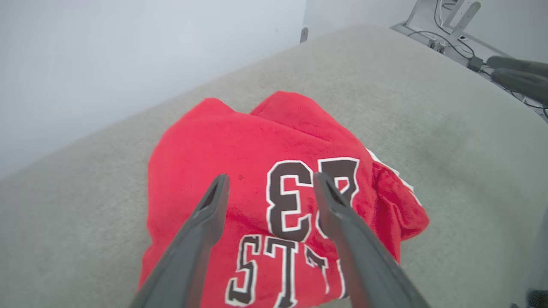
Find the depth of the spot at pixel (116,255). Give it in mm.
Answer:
approx. 198 mm
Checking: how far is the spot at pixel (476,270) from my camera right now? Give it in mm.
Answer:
approx. 223 mm
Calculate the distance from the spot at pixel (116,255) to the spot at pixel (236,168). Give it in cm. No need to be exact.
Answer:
approx. 14 cm
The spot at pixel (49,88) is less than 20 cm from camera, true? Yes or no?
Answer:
no
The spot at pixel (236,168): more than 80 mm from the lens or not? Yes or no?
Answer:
yes
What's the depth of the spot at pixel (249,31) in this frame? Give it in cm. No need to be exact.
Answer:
approx. 49 cm
